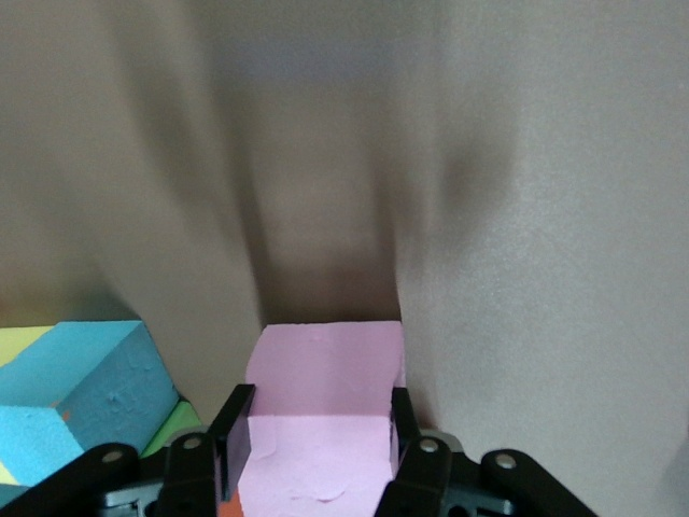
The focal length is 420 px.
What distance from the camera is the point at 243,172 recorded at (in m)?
0.172

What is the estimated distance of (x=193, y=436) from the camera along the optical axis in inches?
4.59

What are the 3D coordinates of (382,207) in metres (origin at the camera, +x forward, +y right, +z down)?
(0.167, 0.014, -0.022)

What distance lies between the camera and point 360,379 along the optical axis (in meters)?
0.158

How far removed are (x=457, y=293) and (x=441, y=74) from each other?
0.287 feet

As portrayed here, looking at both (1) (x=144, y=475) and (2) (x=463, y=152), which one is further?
(2) (x=463, y=152)

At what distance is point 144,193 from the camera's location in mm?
186

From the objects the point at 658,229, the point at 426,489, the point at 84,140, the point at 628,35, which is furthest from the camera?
the point at 84,140

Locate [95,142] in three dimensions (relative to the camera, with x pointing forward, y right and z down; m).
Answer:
(0.178, -0.109, -0.052)

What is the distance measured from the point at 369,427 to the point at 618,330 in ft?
0.374

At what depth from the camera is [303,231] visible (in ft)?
0.589

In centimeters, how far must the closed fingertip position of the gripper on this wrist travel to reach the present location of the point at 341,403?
2.3

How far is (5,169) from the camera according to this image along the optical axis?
19.4 cm

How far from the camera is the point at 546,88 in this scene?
13.7 cm

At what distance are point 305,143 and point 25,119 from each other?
0.412ft

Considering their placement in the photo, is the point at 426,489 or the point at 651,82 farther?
the point at 651,82

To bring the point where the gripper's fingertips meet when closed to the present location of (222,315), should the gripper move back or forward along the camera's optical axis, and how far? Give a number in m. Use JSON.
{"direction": "forward", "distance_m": 0.048}

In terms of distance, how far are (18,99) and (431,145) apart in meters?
0.173

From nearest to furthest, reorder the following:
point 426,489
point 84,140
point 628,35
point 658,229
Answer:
point 426,489, point 628,35, point 658,229, point 84,140

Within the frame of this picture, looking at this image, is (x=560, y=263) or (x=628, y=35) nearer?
(x=628, y=35)

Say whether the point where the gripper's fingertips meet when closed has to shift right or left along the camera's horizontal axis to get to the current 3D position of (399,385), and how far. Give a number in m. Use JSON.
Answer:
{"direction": "right", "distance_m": 0.030}

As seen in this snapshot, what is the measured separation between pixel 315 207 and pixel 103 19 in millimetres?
104

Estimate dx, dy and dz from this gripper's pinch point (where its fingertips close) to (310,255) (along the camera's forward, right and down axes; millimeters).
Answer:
(21, -6, -65)

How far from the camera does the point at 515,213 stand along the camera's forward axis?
15.8cm

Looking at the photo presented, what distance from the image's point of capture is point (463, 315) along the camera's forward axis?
184mm

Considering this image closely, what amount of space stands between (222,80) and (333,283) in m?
0.094

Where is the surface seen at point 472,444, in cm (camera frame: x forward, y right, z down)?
(22.2, 6.6, 9.7)
